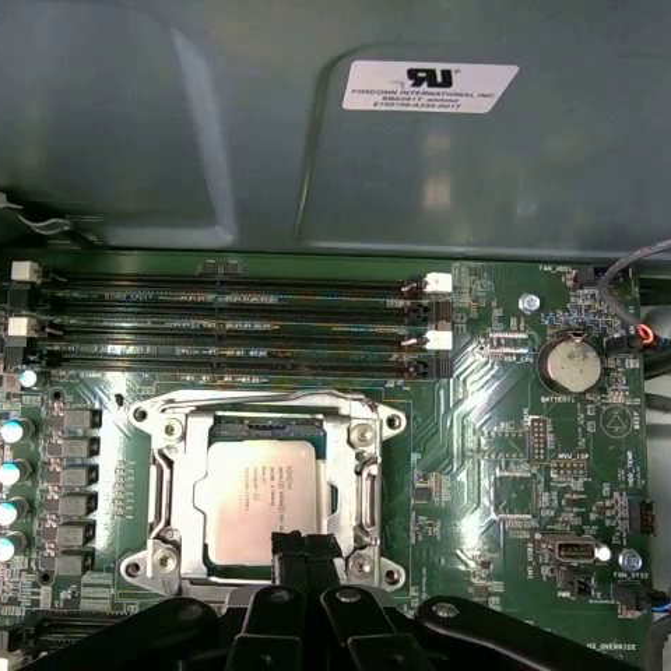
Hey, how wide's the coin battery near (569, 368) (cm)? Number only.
2.3
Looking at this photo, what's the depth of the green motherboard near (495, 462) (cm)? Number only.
20.5
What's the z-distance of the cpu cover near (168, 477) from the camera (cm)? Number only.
19.8
